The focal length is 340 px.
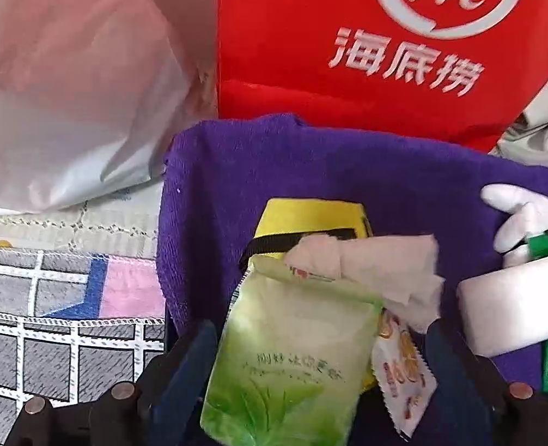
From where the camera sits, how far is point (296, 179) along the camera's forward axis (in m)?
0.208

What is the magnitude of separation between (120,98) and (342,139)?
0.442 ft

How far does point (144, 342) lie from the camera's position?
0.544 ft

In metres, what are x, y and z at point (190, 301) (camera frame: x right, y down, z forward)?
(-0.040, 0.037, 0.153)

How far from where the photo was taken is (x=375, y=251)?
6.15 inches

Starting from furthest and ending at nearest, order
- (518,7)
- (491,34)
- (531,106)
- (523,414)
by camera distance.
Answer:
(531,106), (491,34), (518,7), (523,414)

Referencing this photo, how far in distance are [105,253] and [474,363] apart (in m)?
0.195

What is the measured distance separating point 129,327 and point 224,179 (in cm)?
10.1

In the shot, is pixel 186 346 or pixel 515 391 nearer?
pixel 515 391

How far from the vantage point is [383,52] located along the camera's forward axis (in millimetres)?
164

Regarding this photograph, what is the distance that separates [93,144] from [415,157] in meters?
0.203

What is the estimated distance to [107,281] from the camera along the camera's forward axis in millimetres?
179

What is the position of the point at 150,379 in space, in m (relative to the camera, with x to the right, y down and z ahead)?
(-0.034, 0.041, 0.078)

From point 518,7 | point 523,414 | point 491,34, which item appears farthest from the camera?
point 491,34

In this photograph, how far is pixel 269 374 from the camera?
0.111 meters

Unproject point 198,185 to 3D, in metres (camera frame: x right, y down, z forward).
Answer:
(-0.043, -0.021, 0.183)

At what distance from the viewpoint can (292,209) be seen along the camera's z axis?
181 millimetres

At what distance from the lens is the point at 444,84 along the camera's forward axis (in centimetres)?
17.9

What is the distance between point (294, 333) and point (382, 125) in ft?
0.526

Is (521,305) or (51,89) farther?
(521,305)

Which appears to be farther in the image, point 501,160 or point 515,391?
point 501,160

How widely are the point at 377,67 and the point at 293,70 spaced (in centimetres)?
5.0

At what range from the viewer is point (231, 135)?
0.638 feet
